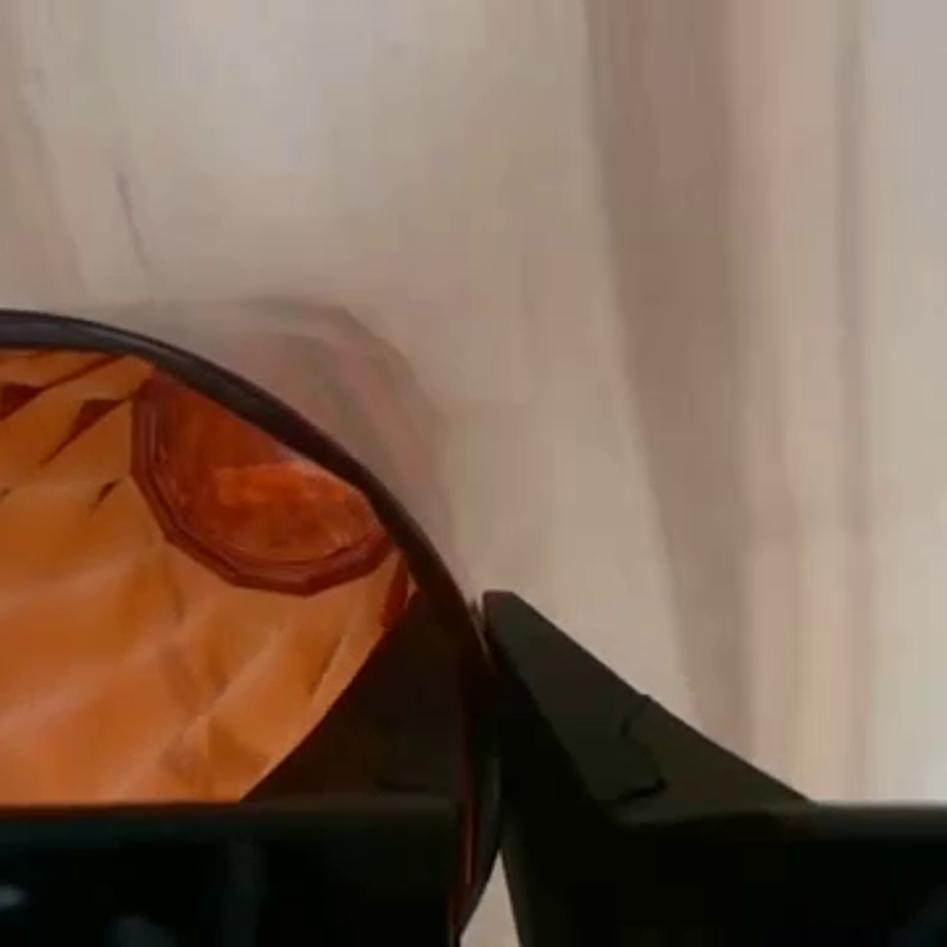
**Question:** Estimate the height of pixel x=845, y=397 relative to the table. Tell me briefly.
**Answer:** It's 0.00 m up.

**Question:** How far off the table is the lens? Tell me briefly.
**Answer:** It's 0.19 m up.

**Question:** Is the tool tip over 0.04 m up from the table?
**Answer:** Yep.

